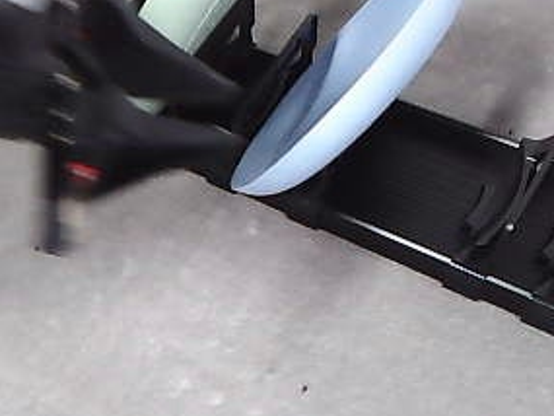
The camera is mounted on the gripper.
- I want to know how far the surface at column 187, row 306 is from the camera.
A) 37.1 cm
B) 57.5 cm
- B
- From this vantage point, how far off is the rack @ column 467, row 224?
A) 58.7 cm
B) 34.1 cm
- A
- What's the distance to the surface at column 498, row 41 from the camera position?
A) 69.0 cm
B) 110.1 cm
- A
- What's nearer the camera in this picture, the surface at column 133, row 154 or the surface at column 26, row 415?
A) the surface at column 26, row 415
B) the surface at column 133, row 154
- B
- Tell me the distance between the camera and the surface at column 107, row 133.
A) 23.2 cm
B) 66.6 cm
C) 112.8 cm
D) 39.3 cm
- D
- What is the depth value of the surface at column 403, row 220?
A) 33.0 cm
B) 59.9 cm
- B
